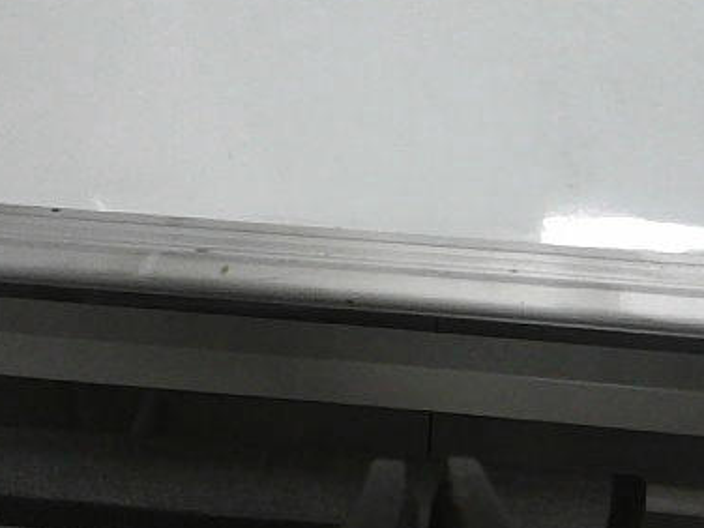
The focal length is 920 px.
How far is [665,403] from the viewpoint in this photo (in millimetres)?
250

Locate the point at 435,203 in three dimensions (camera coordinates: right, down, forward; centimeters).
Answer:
(2.2, -1.6, 24.5)

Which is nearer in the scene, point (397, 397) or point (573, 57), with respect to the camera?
point (573, 57)

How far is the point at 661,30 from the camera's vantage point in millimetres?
235

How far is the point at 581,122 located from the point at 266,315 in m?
0.10

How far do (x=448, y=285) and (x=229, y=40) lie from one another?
89mm

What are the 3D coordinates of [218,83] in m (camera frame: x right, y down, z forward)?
(-0.036, -0.049, 0.254)

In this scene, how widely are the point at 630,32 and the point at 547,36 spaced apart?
21 millimetres

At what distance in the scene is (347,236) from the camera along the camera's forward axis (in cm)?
24.7

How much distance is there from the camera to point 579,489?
1.038 feet

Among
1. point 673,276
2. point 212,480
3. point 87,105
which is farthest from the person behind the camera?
point 212,480

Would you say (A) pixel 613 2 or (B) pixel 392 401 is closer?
(A) pixel 613 2

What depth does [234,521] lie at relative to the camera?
0.34 meters

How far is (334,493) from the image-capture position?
1.090 ft

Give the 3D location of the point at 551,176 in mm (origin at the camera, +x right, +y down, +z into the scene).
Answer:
(53, -23, 240)

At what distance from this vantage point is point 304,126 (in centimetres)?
25.0

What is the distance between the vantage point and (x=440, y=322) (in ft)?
0.79

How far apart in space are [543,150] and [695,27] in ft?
0.16

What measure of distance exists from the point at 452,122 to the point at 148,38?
0.281 feet

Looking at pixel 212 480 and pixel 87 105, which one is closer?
pixel 87 105

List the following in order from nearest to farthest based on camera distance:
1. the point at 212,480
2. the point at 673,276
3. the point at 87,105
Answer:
the point at 673,276, the point at 87,105, the point at 212,480

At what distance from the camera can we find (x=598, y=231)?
0.780ft

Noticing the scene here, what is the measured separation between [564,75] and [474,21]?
0.03 m
